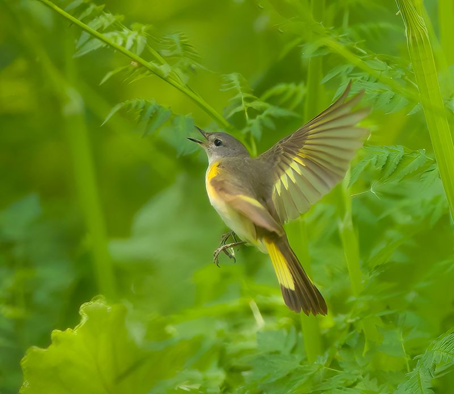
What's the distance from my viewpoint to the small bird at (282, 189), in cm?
38.8
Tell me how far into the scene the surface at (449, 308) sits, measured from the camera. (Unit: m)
0.479
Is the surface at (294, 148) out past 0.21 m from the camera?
Yes.
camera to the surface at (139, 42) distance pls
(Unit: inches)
15.6
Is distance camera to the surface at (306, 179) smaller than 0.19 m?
No.
